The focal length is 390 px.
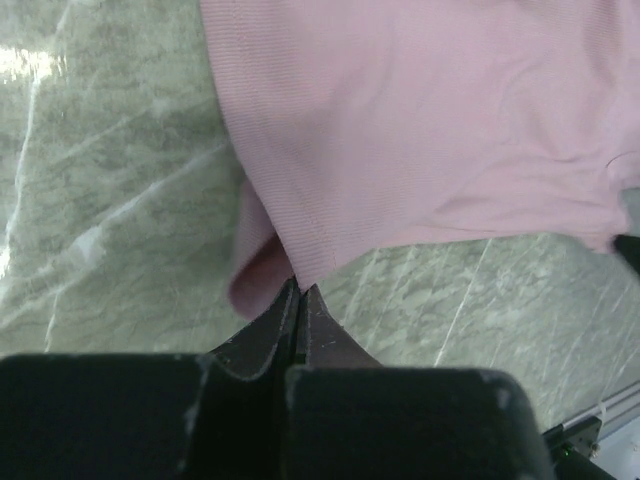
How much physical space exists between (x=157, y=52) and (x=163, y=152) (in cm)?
4.0

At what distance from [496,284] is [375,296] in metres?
0.128

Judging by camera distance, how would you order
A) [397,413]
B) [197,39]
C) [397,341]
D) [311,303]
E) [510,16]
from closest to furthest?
[397,413] < [311,303] < [197,39] < [510,16] < [397,341]

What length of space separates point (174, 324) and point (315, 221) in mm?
89

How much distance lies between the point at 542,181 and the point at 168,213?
0.240m

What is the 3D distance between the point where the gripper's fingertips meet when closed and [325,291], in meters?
0.087

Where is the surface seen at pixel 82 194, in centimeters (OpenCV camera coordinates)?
(-9.7, -2.0, 15.9)

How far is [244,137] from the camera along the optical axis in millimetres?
178

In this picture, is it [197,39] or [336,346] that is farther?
[197,39]

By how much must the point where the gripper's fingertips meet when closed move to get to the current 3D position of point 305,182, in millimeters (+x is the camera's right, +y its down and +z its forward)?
(0, -45, 28)

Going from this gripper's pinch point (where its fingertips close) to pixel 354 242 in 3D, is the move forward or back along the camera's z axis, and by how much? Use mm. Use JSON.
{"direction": "forward", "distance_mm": 35}

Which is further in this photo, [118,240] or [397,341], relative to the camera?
[397,341]

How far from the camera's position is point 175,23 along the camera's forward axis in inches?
6.25

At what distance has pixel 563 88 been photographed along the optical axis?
9.94 inches

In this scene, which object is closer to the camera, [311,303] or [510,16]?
[311,303]

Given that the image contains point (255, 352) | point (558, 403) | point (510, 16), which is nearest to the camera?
point (255, 352)

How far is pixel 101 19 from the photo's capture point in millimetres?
146

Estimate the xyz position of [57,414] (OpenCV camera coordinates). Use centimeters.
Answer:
(-2.1, 1.4, 3.1)

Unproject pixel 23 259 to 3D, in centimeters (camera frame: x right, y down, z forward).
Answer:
(-11.8, 0.7, 15.5)

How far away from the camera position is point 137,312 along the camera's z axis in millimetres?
183

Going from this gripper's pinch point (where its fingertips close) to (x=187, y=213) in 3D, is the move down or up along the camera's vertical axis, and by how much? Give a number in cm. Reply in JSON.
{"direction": "up", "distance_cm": 3.1}

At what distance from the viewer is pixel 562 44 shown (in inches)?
9.56

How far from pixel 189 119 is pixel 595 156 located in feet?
0.920

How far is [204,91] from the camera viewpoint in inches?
6.75

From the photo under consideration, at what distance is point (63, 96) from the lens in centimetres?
14.7

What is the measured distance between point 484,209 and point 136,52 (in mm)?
211

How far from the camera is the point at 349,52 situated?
7.35 inches
